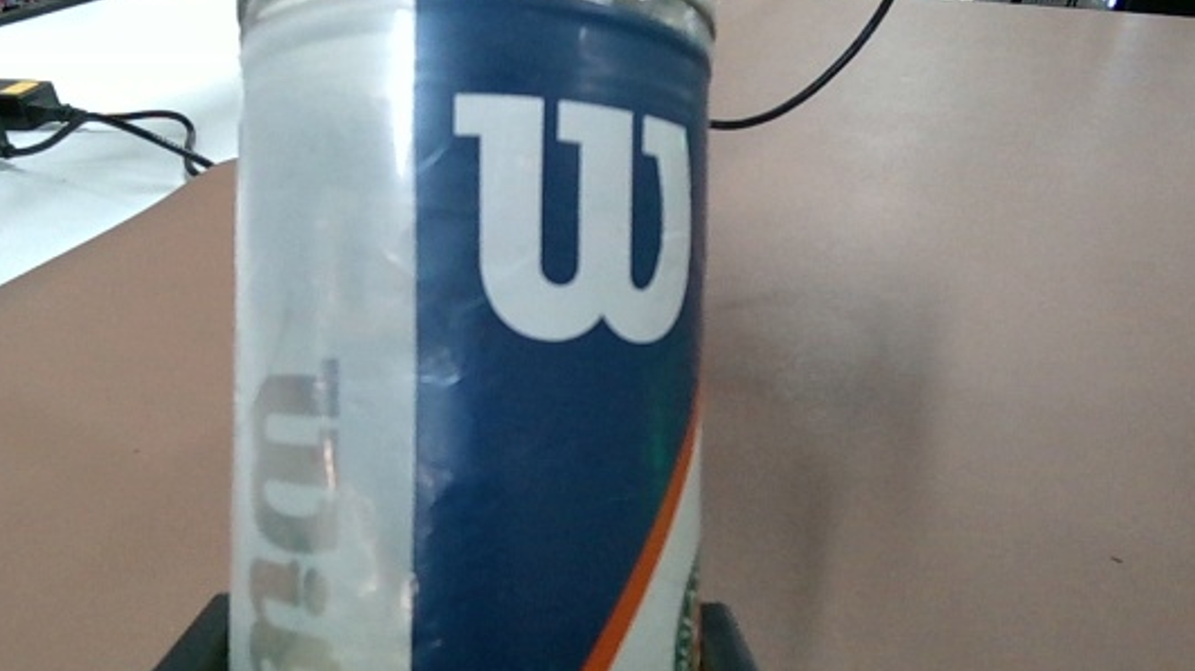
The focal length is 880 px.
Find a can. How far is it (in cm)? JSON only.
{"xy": [471, 233], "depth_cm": 10.6}
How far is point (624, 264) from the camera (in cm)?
11.5
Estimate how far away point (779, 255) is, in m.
0.507
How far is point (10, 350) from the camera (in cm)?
44.7
